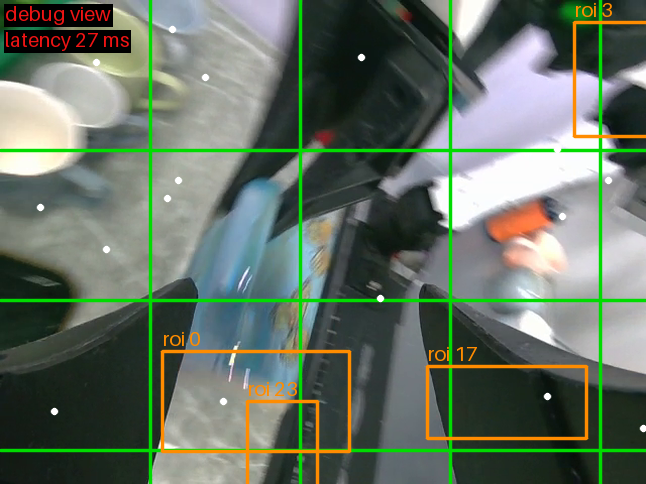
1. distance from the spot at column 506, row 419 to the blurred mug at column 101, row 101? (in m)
0.439
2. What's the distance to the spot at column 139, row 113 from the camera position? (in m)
0.488
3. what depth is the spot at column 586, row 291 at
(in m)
1.280
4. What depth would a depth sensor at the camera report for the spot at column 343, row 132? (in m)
0.171
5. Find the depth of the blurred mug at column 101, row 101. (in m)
0.388
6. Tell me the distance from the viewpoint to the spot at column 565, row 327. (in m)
1.455
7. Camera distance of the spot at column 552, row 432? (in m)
0.063
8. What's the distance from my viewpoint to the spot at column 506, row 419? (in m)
0.078
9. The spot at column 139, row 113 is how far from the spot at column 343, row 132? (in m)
0.411
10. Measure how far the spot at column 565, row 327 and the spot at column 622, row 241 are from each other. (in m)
0.490
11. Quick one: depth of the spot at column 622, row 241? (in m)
1.087
